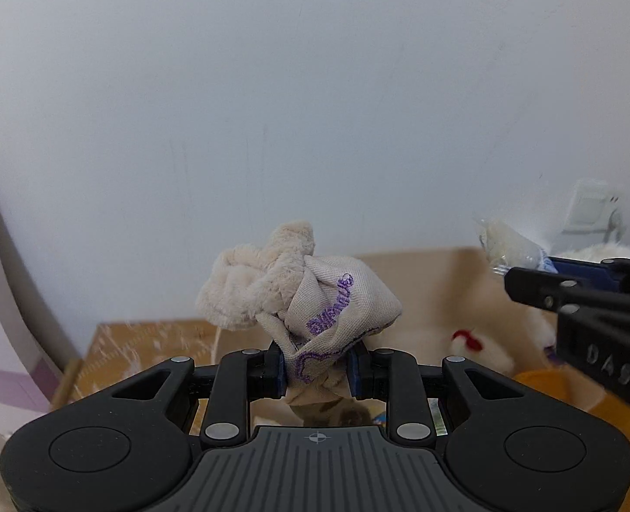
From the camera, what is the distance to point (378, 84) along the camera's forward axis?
0.263 metres

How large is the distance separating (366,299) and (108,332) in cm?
40.6

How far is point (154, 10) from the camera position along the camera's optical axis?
19.6cm

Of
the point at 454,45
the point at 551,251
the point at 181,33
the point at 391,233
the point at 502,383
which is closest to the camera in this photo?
the point at 502,383

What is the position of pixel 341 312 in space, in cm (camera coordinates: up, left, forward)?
(-2.0, -0.9, 11.7)

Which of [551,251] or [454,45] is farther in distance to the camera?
[551,251]

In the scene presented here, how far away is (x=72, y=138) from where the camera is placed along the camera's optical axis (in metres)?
0.247

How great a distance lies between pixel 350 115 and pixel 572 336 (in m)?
0.253

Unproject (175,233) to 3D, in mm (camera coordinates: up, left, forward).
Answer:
(25, 149, 327)

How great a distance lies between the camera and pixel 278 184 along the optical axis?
0.312 meters

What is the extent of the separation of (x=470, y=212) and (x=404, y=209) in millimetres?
87

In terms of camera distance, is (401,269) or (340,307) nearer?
(340,307)

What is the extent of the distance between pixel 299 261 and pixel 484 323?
29.4 centimetres

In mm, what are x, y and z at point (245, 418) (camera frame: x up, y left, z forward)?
(-37, 16, 67)

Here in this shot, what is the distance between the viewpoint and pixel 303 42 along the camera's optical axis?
23.5 centimetres

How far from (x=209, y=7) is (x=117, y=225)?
9.47 inches

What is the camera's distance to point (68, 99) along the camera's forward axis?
0.223 meters

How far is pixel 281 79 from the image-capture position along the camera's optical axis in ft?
0.830

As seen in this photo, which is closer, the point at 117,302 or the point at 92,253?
the point at 92,253

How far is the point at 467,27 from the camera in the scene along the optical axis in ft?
0.753

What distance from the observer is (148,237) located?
1.067 ft

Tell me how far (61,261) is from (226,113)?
28.2 centimetres

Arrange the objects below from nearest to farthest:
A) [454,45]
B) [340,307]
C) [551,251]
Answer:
[340,307]
[454,45]
[551,251]
